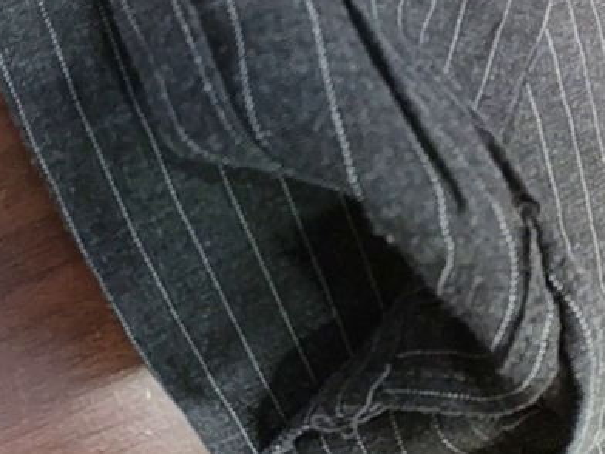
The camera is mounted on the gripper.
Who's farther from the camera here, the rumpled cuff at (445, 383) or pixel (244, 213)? Pixel (244, 213), it's more distant.
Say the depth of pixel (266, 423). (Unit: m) Estimated at 0.128m.
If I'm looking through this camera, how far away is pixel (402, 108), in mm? I'd say 72mm.
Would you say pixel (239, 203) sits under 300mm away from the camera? Yes
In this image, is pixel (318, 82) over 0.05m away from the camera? Yes
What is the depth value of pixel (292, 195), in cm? 11.9cm, roughly.
